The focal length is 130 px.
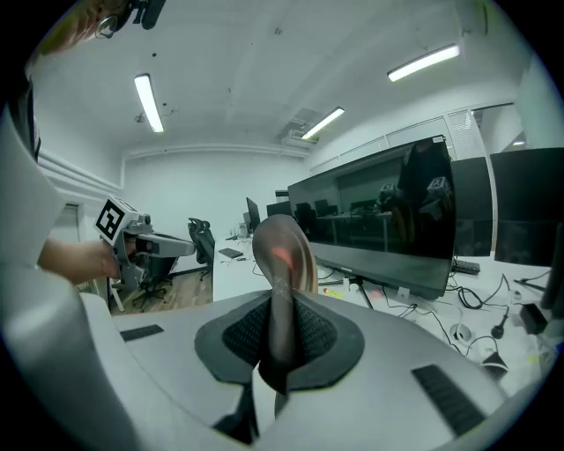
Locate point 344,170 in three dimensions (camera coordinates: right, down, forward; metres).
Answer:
(0.191, -0.170, 0.383)

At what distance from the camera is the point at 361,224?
1.207 ft

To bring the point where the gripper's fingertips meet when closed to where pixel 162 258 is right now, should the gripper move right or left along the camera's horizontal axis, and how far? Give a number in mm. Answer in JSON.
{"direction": "left", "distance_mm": 232}

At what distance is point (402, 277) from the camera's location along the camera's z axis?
10.79 inches

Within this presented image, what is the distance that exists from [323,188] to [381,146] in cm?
280.3

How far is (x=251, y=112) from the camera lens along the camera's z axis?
8.223 feet

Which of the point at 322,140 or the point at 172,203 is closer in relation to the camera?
the point at 172,203

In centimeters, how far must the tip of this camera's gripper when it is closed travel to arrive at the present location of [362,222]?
36.0

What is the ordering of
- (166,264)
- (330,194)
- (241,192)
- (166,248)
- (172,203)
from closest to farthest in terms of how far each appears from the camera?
(166,248), (166,264), (330,194), (172,203), (241,192)

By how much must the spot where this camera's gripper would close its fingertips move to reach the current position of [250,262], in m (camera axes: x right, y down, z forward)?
(-0.245, 0.245, 0.871)

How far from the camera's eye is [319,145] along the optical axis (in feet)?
11.51

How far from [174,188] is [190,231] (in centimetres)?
113.0

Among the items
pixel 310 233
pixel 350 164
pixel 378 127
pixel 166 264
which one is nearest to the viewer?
pixel 166 264

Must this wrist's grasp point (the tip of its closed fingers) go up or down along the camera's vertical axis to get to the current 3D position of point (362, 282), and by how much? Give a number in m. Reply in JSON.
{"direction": "down", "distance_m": 0.186}

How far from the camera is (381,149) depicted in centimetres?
209.7

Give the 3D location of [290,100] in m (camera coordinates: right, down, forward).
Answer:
(0.151, -2.786, 2.355)

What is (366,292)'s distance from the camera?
41.4cm

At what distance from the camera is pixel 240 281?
688 mm

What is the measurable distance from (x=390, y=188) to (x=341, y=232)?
0.701 ft

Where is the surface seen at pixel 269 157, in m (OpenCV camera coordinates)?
(-0.421, -1.954, 3.621)

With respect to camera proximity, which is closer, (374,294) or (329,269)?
(374,294)

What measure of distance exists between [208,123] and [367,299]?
3.89m

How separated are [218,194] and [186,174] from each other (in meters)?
0.90

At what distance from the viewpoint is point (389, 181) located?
10.74 inches

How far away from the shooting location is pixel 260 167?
3490 millimetres

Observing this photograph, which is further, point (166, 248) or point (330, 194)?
point (330, 194)

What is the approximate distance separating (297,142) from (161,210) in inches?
153.35
